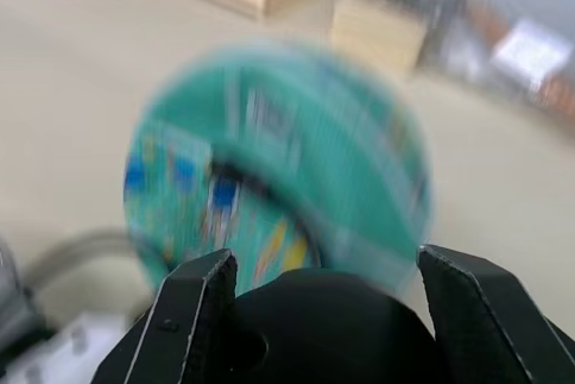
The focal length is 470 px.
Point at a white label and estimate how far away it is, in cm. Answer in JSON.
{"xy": [531, 52], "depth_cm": 47.6}
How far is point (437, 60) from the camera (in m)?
0.527
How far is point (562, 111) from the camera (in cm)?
46.5
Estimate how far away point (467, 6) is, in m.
0.533
